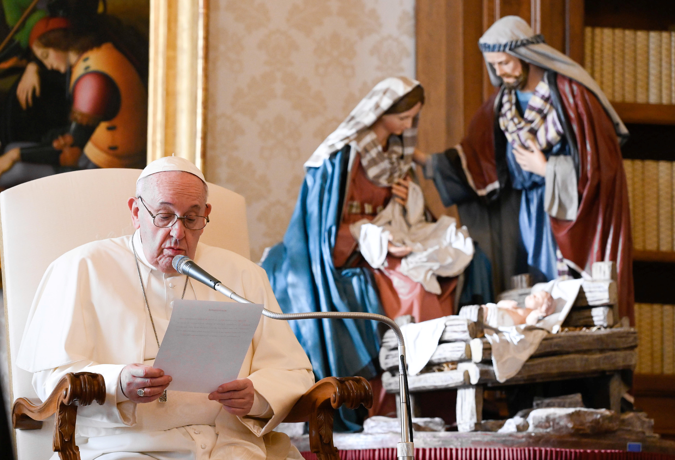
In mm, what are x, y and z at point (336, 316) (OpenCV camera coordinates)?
(-2, 176, 3111)

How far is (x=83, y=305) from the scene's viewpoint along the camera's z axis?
4.18m

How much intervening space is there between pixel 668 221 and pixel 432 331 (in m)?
2.92

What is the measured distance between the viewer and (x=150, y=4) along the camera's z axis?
343 inches

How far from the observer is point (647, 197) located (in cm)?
926

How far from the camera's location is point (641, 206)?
30.5 feet

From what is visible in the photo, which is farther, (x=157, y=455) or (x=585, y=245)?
(x=585, y=245)

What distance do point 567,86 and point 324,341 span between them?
205cm

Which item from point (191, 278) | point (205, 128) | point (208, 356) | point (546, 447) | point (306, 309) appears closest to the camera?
point (208, 356)

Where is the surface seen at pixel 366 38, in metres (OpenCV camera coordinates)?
(0.19, -1.25, 9.94)

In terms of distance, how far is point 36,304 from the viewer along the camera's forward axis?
4309mm

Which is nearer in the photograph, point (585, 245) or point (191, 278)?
point (191, 278)

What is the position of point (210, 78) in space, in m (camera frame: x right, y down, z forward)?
(-0.78, -0.93, 9.35)

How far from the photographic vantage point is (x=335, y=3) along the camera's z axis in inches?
389

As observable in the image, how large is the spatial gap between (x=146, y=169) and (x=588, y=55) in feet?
19.6

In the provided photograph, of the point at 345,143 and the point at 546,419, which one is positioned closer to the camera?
the point at 546,419

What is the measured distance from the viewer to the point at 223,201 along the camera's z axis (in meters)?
5.28

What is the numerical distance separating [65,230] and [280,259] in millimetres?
3169

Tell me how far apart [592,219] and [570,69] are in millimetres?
833

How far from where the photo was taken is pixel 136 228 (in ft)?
14.9

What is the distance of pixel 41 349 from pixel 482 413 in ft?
12.5

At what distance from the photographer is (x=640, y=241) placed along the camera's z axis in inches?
364

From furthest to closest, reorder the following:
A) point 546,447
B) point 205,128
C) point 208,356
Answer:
1. point 205,128
2. point 546,447
3. point 208,356
